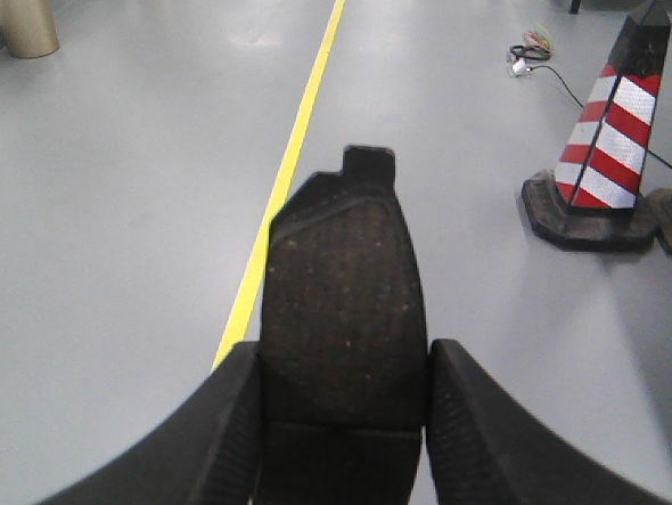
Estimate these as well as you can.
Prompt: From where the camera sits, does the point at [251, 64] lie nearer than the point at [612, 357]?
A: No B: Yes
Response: A: No

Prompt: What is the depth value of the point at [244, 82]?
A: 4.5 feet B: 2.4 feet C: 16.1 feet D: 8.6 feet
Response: D: 8.6 feet

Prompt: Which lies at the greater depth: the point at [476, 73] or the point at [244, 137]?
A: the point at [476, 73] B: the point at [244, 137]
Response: A: the point at [476, 73]

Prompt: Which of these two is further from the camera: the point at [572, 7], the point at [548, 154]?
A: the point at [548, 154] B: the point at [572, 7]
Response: B: the point at [572, 7]

